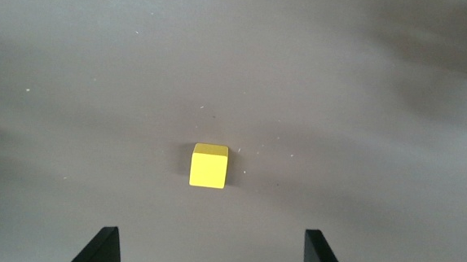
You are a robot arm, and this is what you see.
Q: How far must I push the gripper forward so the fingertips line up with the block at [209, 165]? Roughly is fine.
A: Around 28cm to go.
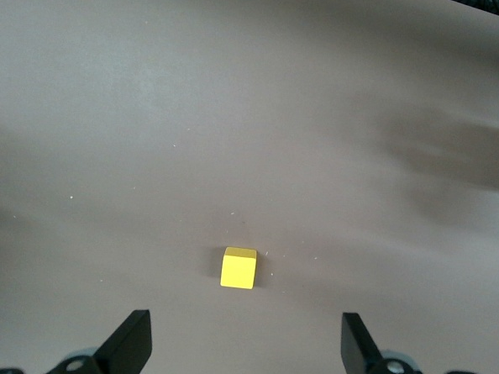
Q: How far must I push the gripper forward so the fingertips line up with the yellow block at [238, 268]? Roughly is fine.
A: Around 32cm to go.
